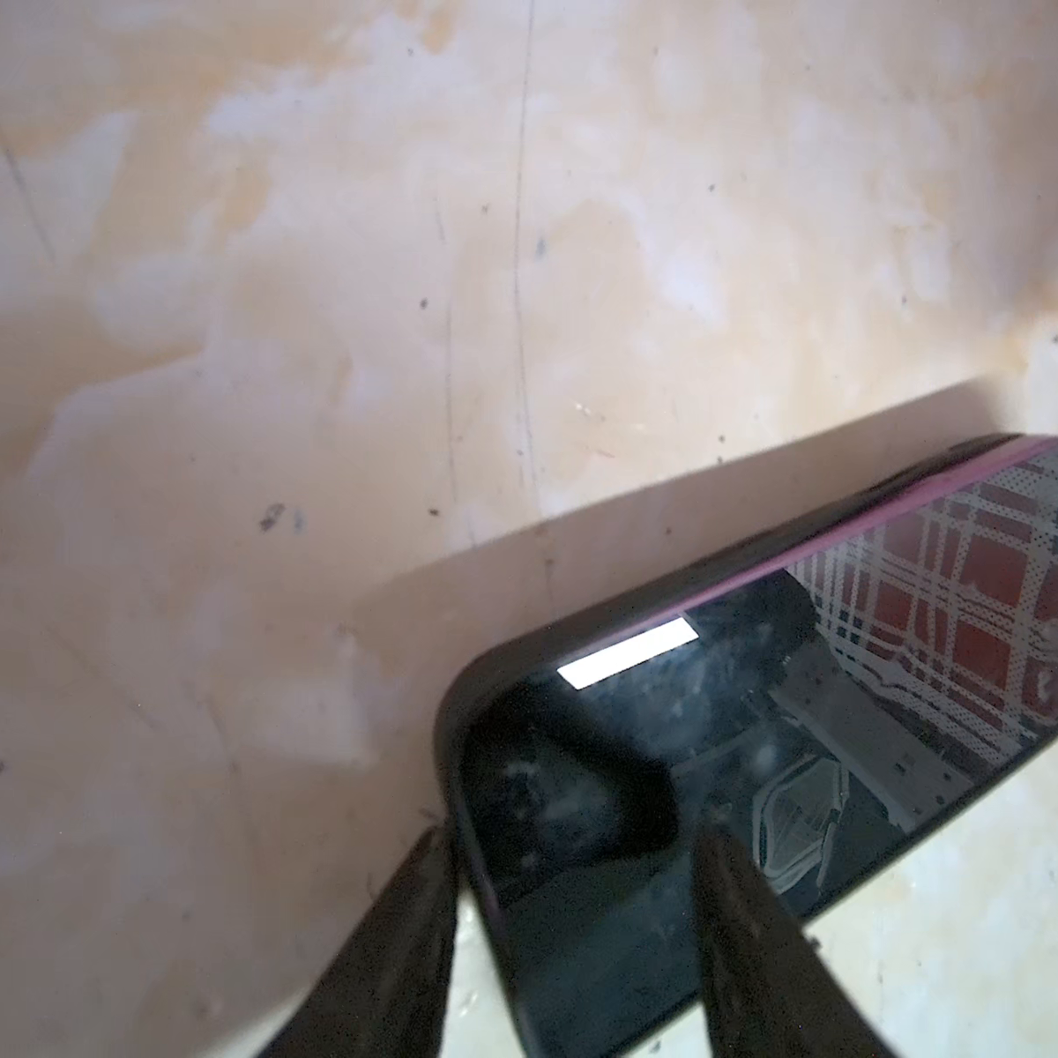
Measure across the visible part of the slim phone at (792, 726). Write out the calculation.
True size ≈ 7.1 cm
Edges: (717, 553), (861, 882)
Apparent size = sqrt((861 - 717)^2 + (882 - 553)^2) = 359 px
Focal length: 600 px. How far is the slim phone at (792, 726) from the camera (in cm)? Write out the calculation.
Distance = focal length * true size / apparent size = 600 * 7.1 / 359 = 11.9 cm
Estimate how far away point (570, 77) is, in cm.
9.8
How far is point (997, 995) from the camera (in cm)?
15.9
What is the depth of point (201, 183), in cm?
8.0
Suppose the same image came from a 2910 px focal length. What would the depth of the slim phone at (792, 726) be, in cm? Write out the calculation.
Distance = focal length * true size / apparent size = 2910 * 7.1 / 359 = 57.6 cm
